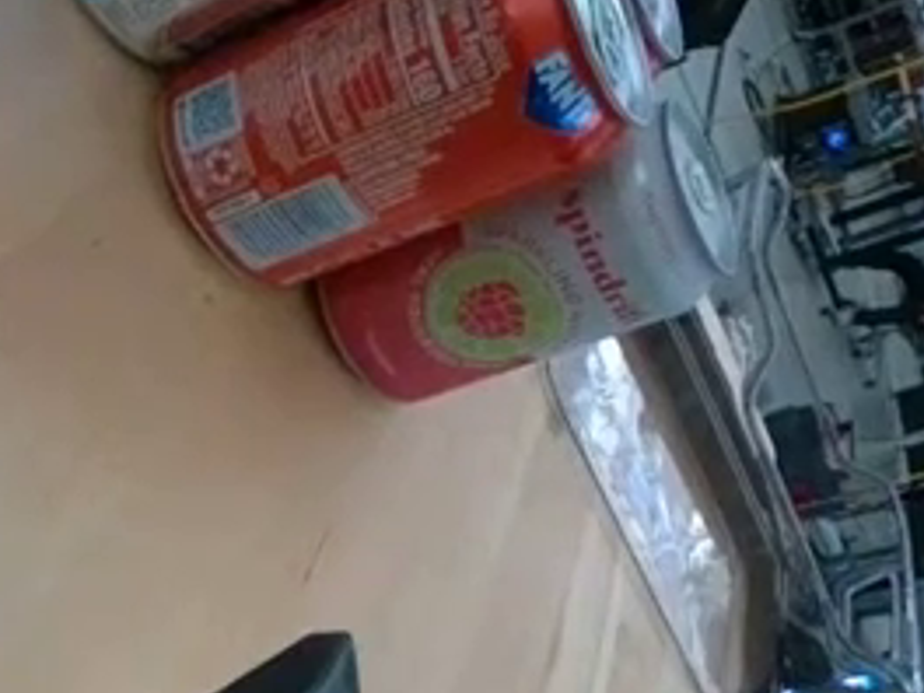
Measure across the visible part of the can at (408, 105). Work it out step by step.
True span: about 12.3 cm
Edge pixels: (187, 212), (625, 1)
Span in the image = sqrt((625 - 187)^2 + (212 - 1)^2) = 486 px
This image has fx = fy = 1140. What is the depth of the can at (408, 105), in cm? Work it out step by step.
Distance = focal length * true span / span in the image = 1140 * 12.3 / 486 = 28.9 cm
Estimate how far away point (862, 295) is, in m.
4.349
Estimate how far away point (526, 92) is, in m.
0.262
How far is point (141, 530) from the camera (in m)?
0.263
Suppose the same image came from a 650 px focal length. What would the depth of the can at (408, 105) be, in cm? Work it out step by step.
Distance = focal length * true span / span in the image = 650 * 12.3 / 486 = 16.5 cm
